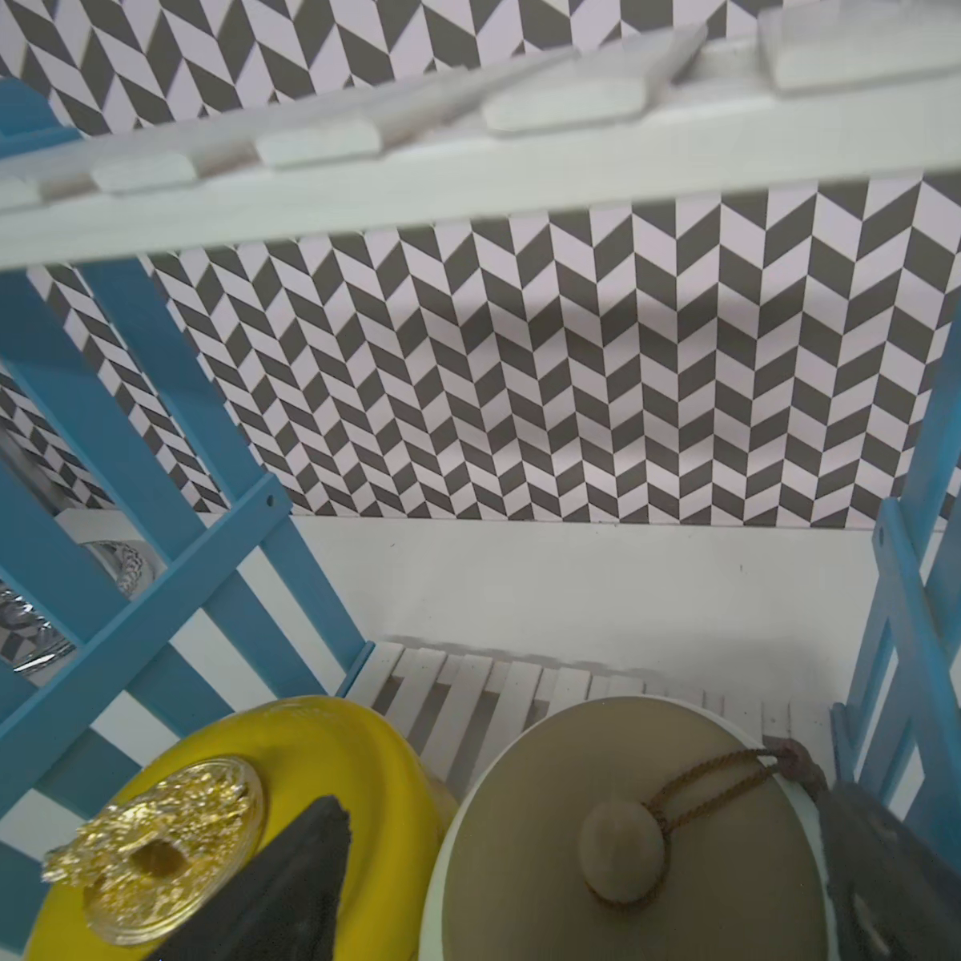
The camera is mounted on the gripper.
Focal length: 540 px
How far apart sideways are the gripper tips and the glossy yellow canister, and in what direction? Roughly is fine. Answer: 9 cm left
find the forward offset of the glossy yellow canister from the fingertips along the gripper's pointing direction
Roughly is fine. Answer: 7 cm
